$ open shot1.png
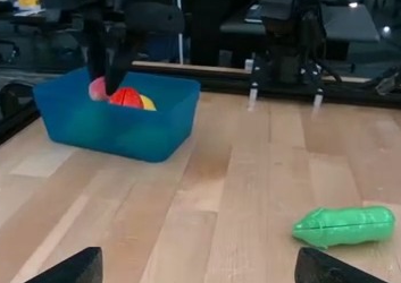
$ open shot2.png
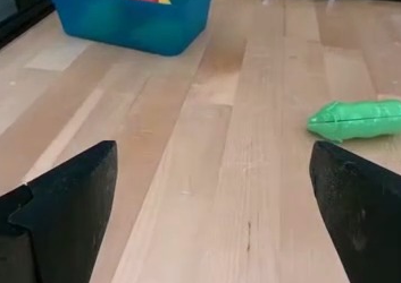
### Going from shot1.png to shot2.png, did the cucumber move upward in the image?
yes

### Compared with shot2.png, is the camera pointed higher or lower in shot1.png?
higher

